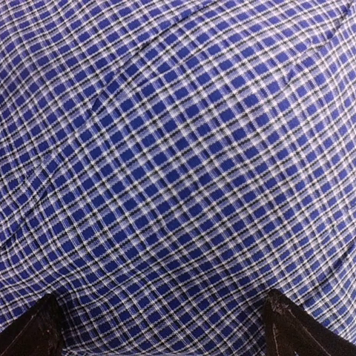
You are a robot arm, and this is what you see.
### How far is the cloth at <157, 163> beyond where the jaws currently end, along the gripper axis? [cm]
2.0

### The cloth at <157, 163> — how much sideways and how much up or down to line up? [cm] Use signs: + is left and down.
0.1, -5.2

